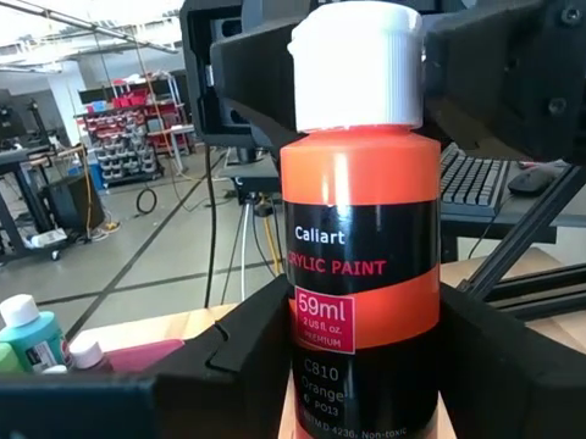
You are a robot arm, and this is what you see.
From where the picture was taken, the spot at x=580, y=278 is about 496 millimeters away.
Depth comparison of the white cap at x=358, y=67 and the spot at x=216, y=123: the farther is the spot at x=216, y=123.
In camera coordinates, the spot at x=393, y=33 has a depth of 73 millimeters.
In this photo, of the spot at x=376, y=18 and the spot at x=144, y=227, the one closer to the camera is the spot at x=376, y=18.
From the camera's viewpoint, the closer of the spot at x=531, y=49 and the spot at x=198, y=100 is the spot at x=531, y=49.
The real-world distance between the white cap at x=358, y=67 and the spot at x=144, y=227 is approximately 4219 millimeters.
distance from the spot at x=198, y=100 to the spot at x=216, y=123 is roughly 13 millimeters
